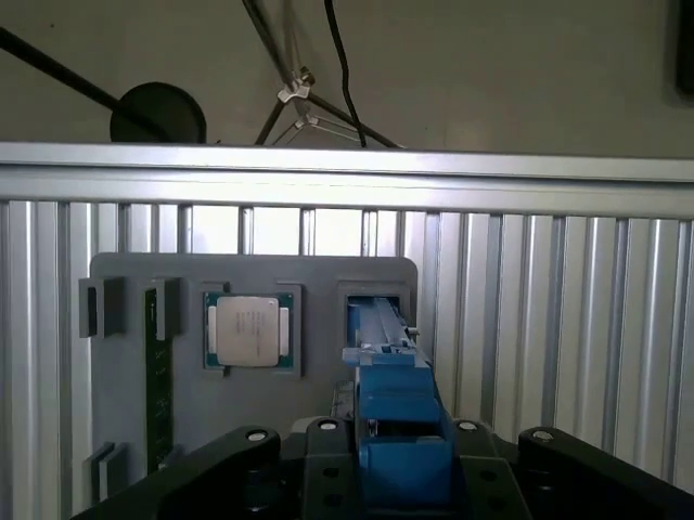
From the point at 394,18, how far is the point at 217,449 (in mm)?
1172

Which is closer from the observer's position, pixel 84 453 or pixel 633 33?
pixel 84 453

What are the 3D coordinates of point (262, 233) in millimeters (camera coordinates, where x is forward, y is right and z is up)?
(275, -53, 21)

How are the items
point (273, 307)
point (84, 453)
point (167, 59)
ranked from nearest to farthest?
point (273, 307) → point (84, 453) → point (167, 59)

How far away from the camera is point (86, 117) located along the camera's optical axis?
106.6 centimetres

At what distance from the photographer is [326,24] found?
1057 millimetres

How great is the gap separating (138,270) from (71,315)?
0.059 meters

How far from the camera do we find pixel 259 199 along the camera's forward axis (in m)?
0.274

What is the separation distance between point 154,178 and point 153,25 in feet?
3.338

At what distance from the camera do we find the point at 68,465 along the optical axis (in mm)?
277

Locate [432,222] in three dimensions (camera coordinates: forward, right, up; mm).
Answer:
(277, 55, 28)

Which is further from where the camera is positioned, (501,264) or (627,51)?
(627,51)

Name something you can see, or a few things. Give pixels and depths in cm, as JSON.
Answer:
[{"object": "small square silver chip", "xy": [252, 330], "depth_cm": 25.6}, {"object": "green memory stick", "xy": [158, 379], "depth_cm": 25.9}]

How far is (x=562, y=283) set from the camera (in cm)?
27.6

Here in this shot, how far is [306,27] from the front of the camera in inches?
41.63

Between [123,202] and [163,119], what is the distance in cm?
85.8

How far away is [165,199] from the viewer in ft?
0.896

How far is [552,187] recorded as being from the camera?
277 mm
